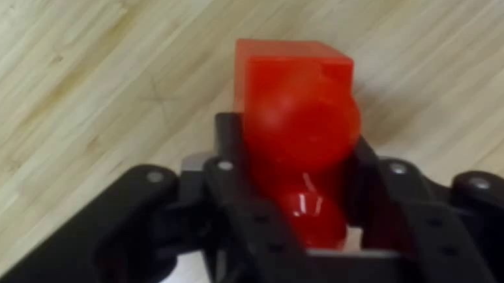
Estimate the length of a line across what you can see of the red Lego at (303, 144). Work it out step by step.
Actual span ≈ 3.2 cm
Edges: (244, 143), (354, 145)
Span in the image = √((354 − 244)² + (145 − 143)²) = 110 px
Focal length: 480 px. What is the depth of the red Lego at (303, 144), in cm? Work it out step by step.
Depth = focal length × actual span ÷ span in the image = 480 × 3.2 ÷ 110 = 14.0 cm
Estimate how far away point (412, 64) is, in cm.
18.6
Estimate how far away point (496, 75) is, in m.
0.183
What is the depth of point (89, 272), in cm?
8.7
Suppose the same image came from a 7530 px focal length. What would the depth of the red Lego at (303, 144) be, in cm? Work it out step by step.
Depth = focal length × actual span ÷ span in the image = 7530 × 3.2 ÷ 110 = 219.1 cm
